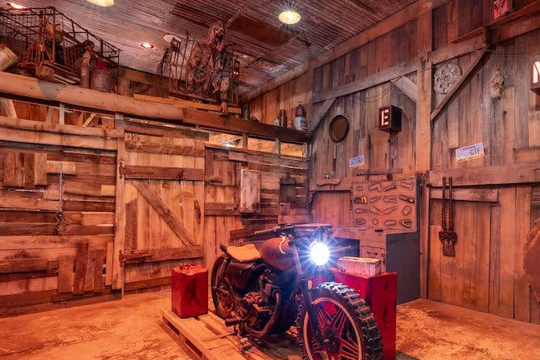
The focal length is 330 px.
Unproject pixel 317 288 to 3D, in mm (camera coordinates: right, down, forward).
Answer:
(395, 878, 2565)

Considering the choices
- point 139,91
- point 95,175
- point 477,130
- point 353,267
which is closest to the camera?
point 353,267

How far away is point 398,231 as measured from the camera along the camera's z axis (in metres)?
4.95

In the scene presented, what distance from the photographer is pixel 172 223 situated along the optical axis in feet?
20.1

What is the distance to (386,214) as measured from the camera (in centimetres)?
563

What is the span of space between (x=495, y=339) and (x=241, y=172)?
16.4 feet

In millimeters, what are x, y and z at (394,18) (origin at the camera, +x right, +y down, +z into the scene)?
(2265, -2802, 5891)

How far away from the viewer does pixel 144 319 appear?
15.1ft

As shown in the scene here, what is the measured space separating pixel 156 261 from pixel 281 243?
3684 mm

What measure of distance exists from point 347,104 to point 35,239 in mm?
5658

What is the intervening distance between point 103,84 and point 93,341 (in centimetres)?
392

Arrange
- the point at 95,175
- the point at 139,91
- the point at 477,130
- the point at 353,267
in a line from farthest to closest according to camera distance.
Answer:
the point at 139,91 > the point at 95,175 > the point at 477,130 > the point at 353,267

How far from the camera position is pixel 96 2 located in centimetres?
565

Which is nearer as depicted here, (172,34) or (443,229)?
(443,229)

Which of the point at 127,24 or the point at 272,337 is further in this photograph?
the point at 127,24

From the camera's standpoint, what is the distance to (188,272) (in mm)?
4253

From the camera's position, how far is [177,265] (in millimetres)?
6167

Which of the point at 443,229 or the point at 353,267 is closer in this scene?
the point at 353,267

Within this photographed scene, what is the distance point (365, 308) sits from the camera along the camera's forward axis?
218 cm

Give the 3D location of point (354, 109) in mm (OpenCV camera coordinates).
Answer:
(1766, -1367, 6659)

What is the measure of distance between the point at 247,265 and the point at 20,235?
358 cm

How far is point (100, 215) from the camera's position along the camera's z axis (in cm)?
565

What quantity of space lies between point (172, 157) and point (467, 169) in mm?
4840
